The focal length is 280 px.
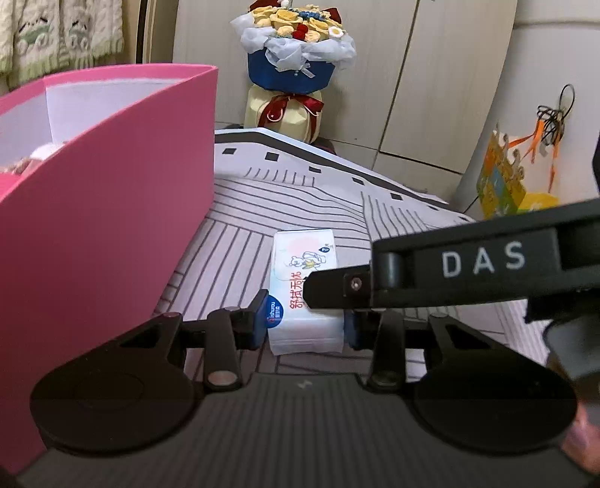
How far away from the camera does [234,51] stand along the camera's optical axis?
2.255 ft

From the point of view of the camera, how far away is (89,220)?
7.4 cm

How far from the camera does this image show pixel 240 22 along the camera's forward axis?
44.9 cm

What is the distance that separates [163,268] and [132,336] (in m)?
0.08

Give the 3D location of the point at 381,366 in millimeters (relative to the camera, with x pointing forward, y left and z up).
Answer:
(66, -21, -35)

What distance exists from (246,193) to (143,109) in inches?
6.55

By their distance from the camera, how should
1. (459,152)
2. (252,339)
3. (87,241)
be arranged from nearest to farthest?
(87,241), (252,339), (459,152)

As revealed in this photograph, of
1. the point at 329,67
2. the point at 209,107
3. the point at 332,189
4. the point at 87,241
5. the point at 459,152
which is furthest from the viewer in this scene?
the point at 459,152

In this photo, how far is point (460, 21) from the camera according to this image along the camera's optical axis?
565mm

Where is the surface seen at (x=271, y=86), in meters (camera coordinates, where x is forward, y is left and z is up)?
(0.546, 0.066, 0.313)

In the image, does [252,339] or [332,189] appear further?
[332,189]

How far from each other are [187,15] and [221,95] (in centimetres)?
30.3

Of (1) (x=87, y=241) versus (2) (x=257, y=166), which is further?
(2) (x=257, y=166)

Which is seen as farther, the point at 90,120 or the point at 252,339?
the point at 90,120

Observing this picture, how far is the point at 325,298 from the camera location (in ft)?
0.40

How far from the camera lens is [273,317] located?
133mm

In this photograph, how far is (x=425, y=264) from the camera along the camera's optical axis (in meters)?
0.08

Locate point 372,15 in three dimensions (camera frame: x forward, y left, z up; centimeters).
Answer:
(60.1, -19.9, 61.1)

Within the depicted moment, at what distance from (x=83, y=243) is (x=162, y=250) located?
7.3 centimetres

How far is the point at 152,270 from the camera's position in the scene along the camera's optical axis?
0.13 m

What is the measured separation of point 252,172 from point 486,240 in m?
0.26

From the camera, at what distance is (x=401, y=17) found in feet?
1.95

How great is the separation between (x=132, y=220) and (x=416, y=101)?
34.30 inches
